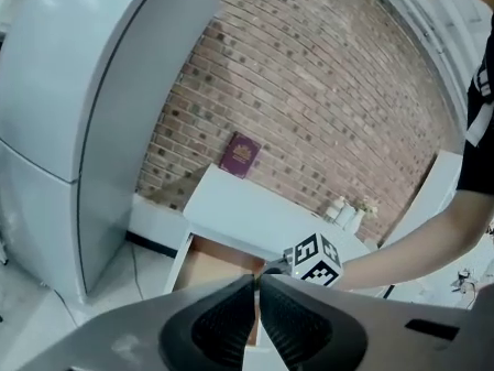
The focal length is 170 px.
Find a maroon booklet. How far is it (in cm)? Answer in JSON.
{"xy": [241, 152], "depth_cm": 88.8}
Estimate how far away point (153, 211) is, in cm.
95.7
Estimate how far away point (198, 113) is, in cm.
81.7
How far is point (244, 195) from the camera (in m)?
0.744
